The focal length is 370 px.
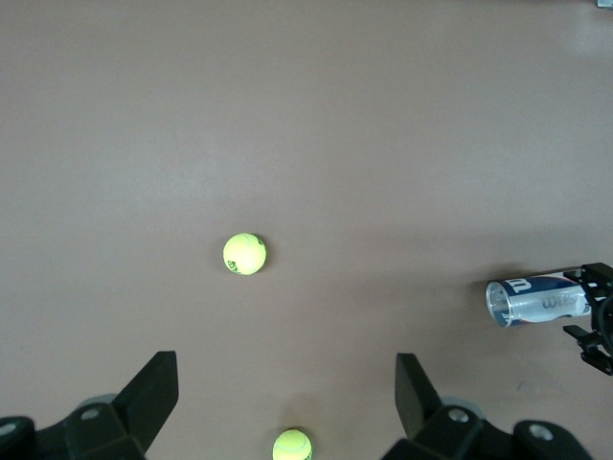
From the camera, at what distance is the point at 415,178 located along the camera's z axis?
630 mm

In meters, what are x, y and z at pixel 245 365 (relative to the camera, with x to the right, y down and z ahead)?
(-0.114, 0.234, 0.661)

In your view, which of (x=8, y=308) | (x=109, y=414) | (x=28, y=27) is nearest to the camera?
(x=109, y=414)

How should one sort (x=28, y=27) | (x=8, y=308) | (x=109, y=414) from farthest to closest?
(x=8, y=308)
(x=28, y=27)
(x=109, y=414)

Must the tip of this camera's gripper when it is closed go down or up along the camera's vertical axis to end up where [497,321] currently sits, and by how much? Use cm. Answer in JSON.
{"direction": "down", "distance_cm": 7.9}

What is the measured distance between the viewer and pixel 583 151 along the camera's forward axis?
0.63 m

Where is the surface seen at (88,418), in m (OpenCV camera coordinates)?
(-0.062, 0.052, 0.104)

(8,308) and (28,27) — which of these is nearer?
(28,27)

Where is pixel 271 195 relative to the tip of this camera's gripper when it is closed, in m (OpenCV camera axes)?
(-0.054, -0.129, 0.468)

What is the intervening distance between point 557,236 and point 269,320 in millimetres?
524

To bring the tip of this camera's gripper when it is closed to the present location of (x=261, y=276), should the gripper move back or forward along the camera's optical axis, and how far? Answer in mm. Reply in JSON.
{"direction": "forward", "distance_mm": 481}

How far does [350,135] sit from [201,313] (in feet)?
1.31

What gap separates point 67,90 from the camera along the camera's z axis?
0.61 metres

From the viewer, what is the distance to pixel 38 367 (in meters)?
0.66

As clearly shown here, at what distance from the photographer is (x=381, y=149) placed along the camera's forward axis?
2.052 feet

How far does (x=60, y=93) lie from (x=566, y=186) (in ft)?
2.86

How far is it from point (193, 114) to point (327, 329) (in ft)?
1.42

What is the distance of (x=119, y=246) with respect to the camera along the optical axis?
2.097 ft

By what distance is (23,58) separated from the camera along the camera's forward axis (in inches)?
24.00

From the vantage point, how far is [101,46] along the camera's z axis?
608mm

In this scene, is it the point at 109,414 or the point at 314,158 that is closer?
the point at 109,414

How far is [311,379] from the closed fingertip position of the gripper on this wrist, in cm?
53.7

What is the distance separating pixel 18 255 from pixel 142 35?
1.415ft

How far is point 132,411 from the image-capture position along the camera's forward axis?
0.380 feet

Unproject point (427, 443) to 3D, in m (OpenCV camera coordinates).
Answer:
(0.030, 0.053, 0.094)

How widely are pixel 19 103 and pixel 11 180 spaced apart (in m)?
0.13

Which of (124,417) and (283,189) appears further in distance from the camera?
(283,189)
